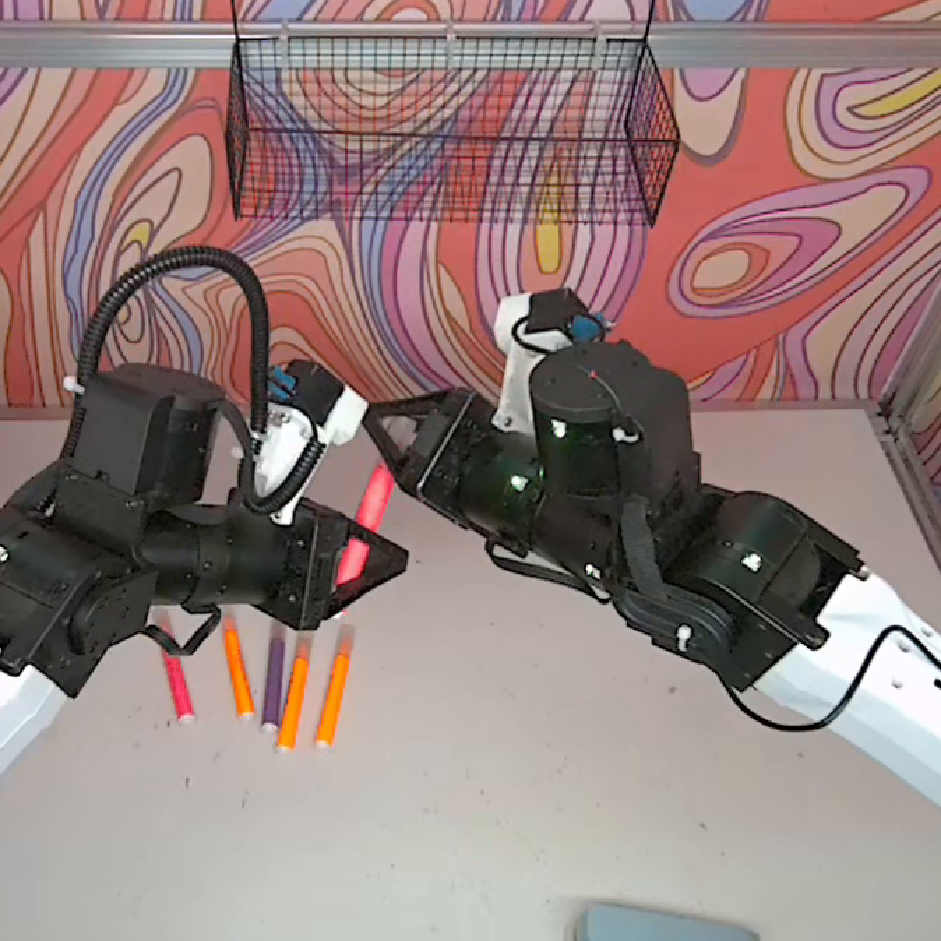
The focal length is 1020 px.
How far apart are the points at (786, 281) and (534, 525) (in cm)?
78.4
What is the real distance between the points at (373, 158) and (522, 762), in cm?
61.5
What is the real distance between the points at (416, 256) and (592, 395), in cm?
71.3
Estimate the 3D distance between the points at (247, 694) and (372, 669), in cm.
12.6
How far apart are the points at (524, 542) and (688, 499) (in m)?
0.09
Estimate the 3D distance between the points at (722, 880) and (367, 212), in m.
0.74
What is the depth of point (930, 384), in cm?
123.5
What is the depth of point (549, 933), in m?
0.85
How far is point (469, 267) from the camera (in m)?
1.15
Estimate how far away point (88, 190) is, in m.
1.06
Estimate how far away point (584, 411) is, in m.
0.46
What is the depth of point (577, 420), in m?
0.46
